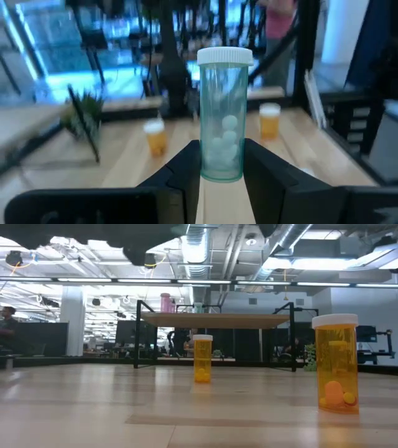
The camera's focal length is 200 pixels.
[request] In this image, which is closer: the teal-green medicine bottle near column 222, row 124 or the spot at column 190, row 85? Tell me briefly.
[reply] Looks like the teal-green medicine bottle near column 222, row 124.
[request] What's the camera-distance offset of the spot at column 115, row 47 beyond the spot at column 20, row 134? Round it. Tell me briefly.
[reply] Around 318 centimeters deeper.
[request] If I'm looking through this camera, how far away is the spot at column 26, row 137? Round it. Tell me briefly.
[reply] 29 centimeters or so.
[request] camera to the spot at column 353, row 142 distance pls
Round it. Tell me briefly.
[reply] It's 61 centimeters away.
